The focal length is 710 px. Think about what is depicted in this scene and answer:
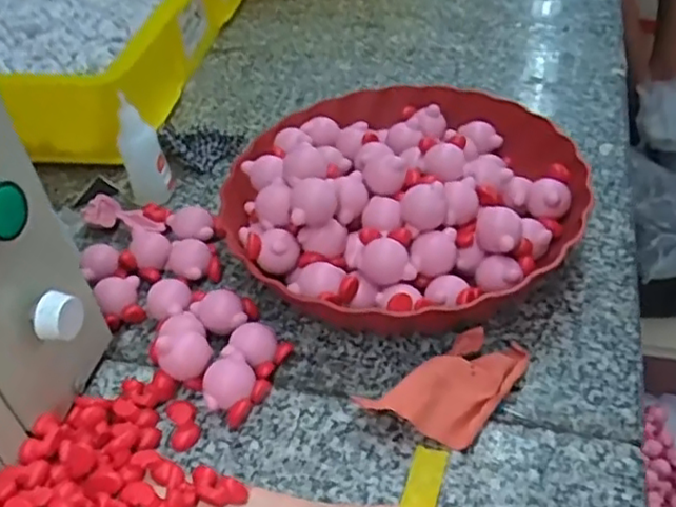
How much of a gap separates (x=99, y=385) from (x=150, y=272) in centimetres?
9.7

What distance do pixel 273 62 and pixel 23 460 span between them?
0.518 m

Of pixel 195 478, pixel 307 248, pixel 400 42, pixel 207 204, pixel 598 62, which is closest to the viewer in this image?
pixel 195 478

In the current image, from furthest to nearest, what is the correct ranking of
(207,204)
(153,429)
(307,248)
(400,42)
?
1. (400,42)
2. (207,204)
3. (307,248)
4. (153,429)

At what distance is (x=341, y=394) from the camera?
421 mm

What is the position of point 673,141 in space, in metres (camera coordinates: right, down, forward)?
(0.766, -0.256, 1.622)

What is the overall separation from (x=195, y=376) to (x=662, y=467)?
94.9cm

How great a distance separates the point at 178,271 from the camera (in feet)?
1.638

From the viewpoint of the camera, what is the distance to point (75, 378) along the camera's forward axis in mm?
421

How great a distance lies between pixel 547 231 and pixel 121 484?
0.986ft

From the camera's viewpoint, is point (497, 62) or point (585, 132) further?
point (497, 62)

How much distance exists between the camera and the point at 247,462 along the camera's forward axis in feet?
1.270

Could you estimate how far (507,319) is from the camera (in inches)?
17.74

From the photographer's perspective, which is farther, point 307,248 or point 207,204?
point 207,204

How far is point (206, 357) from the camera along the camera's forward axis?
1.355 feet

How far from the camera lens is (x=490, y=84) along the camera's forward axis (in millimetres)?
682

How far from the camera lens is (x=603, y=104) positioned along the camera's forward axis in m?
0.632

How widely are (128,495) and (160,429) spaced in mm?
52

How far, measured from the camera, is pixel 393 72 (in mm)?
723

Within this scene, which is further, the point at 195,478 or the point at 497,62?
the point at 497,62

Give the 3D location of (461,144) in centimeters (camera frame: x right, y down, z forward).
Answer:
(8.4, -7.4, 48.4)

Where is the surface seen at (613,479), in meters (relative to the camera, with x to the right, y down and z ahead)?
(0.139, 0.114, 0.358)

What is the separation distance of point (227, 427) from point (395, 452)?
9.6 centimetres
